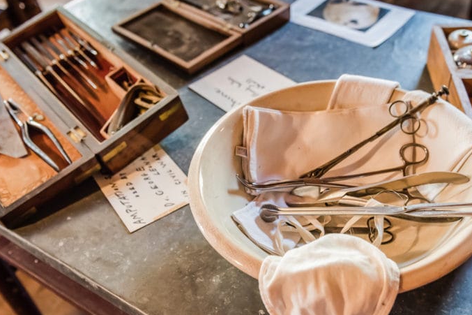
**Question:** does the white cloth mask at (330, 294) exceed 10 inches in distance from the camera
Answer yes or no.
**Answer:** yes

**Question:** How far off is the ring handled forceps at (427, 211) from whoever took this picture? Tell me briefly.
**Answer:** 25.1 inches, roughly.

**Question:** Now find how far the wooden box with compartments at (48, 112) is from the white cloth mask at (330, 294). Answer in a sentence.
**Answer:** My estimate is 20.9 inches.

**Question:** Who is nearer to the camera, the white ceramic bowl at (231, 197) or the wooden box with compartments at (48, 112)? Answer in a sentence.
**Answer:** The white ceramic bowl sits closer.

